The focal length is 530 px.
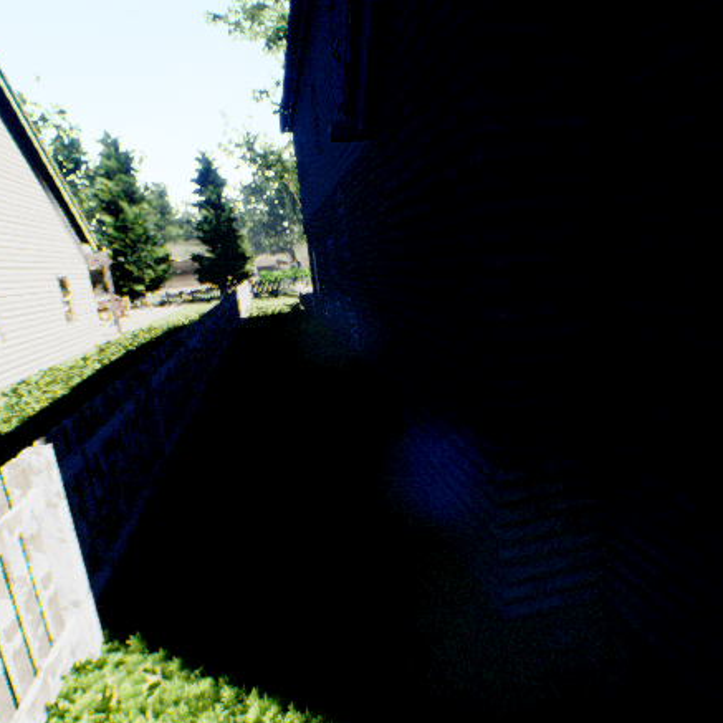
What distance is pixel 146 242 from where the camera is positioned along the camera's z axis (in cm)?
4600

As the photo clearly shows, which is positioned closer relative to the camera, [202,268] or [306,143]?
[306,143]

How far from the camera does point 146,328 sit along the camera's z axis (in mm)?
24997

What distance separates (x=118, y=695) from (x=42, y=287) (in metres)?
15.1

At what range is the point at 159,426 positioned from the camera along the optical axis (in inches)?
218

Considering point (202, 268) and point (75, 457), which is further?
point (202, 268)

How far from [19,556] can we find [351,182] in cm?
778

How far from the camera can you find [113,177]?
44.1 m

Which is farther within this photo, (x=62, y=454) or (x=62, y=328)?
(x=62, y=328)

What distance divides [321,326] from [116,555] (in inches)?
568

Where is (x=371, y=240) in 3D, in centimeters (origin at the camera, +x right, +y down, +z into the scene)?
(18, -179, 811)

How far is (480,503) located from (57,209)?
1859cm

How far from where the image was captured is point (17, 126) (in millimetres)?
15196

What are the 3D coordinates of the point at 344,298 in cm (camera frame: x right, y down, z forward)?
(-33, -136, 1192)

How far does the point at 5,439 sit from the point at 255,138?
62.2m

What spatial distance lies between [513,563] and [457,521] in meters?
0.70

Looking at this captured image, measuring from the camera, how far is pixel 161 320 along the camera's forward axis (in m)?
29.9

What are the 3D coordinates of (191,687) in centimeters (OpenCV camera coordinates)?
(-89, 172, 271)

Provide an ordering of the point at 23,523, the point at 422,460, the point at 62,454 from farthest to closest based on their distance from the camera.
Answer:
the point at 422,460
the point at 62,454
the point at 23,523

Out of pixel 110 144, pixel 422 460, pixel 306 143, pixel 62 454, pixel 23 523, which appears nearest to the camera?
pixel 23 523

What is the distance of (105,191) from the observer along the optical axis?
144 feet

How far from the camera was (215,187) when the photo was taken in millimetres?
47000

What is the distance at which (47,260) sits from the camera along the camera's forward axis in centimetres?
1594
